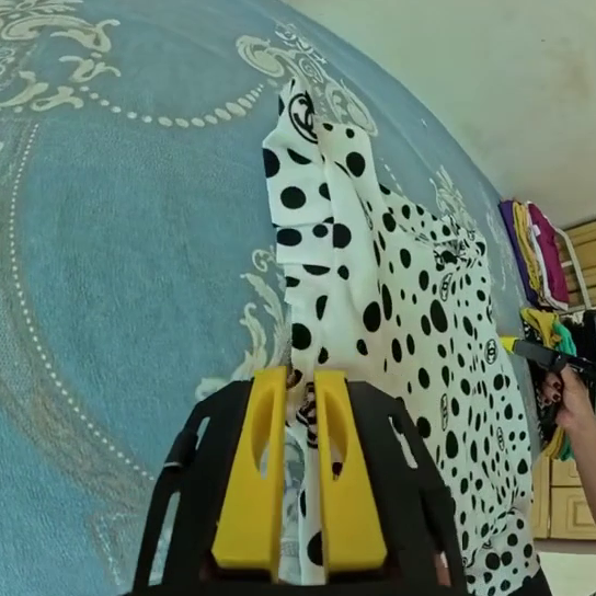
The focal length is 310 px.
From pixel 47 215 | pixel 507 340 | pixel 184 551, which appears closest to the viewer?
pixel 184 551

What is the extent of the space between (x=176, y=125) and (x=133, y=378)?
165mm

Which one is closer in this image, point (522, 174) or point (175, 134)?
point (175, 134)

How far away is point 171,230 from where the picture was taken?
15.6 centimetres

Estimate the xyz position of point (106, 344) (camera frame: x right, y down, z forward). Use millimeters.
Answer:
(-82, 16, 116)

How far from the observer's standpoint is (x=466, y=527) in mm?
224

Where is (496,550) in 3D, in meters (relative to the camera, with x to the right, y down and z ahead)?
(0.279, 0.319, 0.261)

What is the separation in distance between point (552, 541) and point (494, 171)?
1.793 m

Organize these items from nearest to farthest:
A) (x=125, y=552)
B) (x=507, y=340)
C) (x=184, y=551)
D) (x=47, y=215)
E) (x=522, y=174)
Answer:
(x=184, y=551) → (x=125, y=552) → (x=47, y=215) → (x=507, y=340) → (x=522, y=174)

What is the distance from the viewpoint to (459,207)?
0.523m

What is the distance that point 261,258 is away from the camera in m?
0.187

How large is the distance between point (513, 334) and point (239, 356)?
0.606 metres

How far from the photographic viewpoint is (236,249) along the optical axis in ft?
0.583

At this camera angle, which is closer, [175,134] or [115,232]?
[115,232]

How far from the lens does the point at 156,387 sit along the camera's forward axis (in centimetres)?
12.1

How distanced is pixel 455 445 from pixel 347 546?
0.262 m

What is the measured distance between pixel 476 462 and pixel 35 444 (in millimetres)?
386

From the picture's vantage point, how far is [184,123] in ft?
0.623

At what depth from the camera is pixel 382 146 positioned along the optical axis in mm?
380

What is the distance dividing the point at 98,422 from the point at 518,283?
3.040ft

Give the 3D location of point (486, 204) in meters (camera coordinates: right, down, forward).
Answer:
(0.497, -0.280, 0.738)

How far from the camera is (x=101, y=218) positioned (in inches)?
5.31
